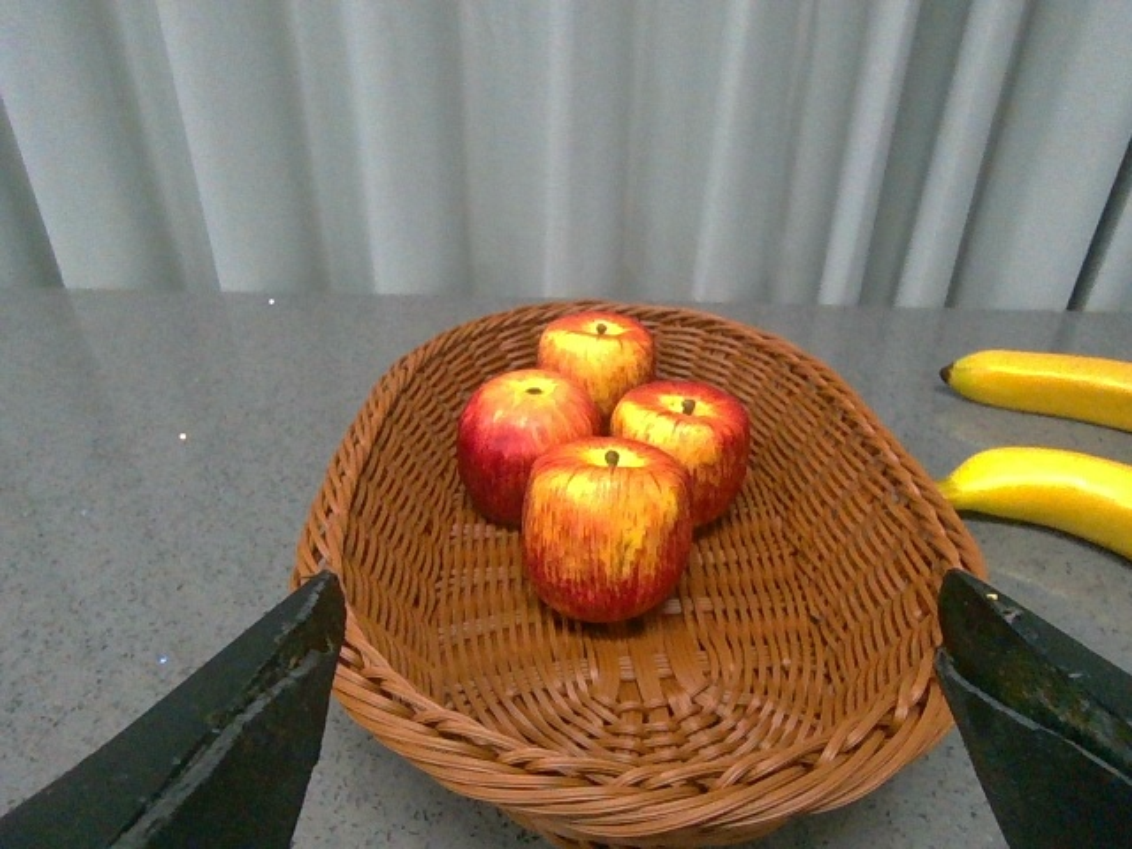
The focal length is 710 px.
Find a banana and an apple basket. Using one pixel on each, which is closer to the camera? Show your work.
Banana: at (1079, 388), depth ~ 45.2 cm
Apple basket: at (772, 694), depth ~ 25.2 cm
Depths: 25.2 < 45.2
Closer to the camera: apple basket
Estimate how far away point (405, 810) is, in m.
0.225
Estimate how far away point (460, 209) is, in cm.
66.2
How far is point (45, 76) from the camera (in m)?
0.585
